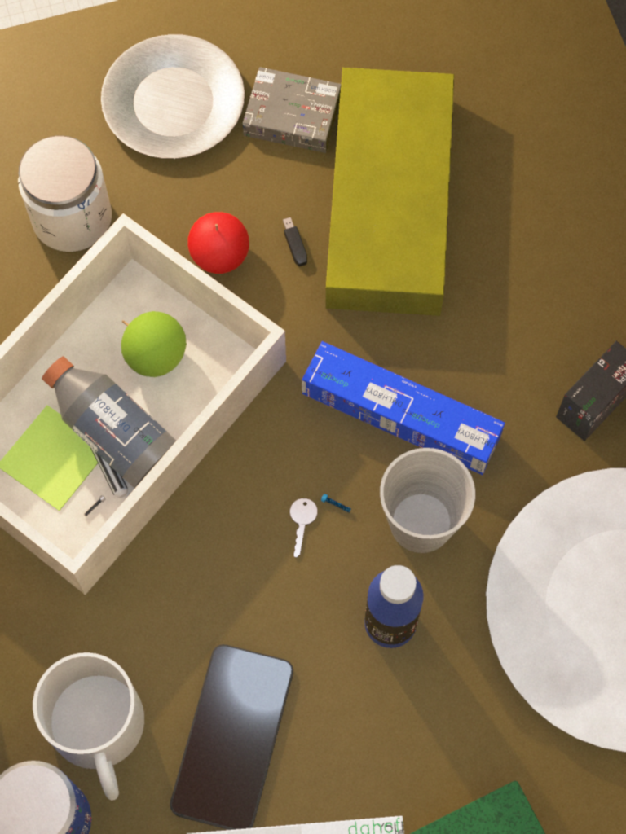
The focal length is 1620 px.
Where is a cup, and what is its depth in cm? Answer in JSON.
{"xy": [426, 498], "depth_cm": 153.4}
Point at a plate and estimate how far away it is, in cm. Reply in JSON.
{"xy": [172, 96], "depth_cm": 168.9}
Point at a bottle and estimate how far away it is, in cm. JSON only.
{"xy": [393, 607], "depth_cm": 137.7}
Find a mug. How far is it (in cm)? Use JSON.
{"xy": [90, 713], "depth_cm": 146.3}
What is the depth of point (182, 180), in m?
1.659
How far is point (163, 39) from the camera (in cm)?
170.1
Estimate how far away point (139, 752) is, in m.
1.455
